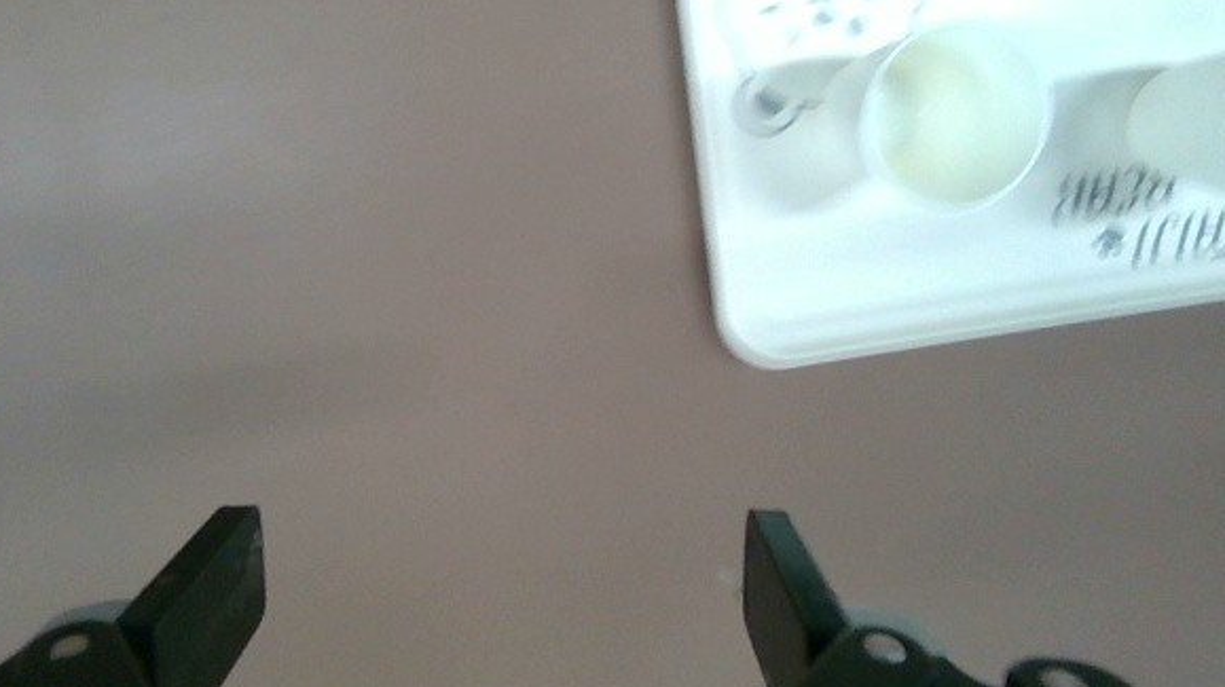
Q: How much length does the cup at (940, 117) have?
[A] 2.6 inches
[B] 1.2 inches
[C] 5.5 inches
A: C
